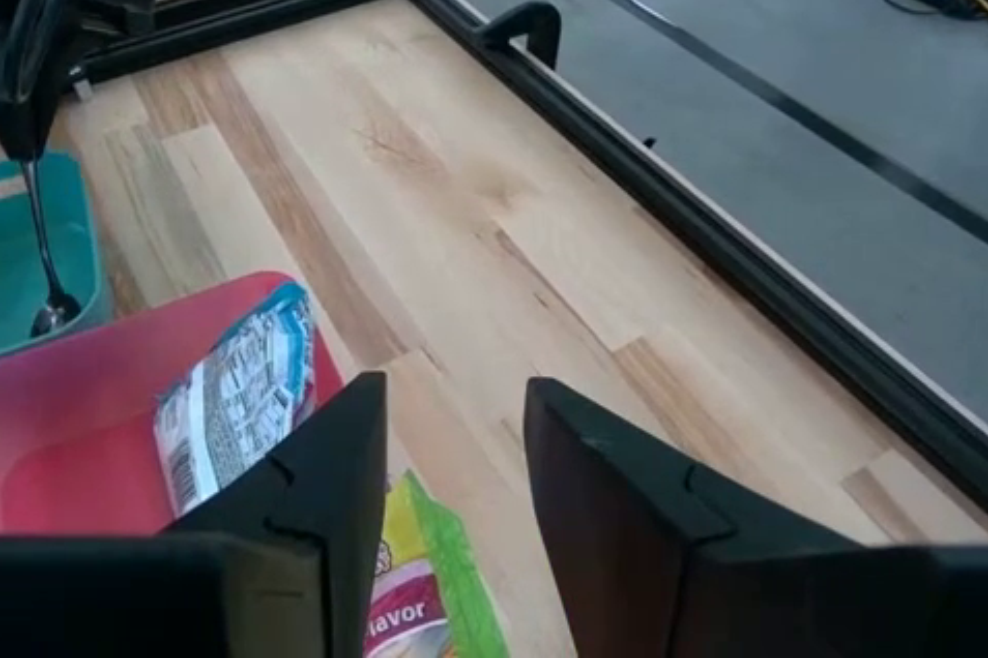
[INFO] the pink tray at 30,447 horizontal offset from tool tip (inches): left 8.0
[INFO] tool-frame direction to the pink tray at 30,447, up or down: down
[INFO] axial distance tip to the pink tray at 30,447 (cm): 20.5
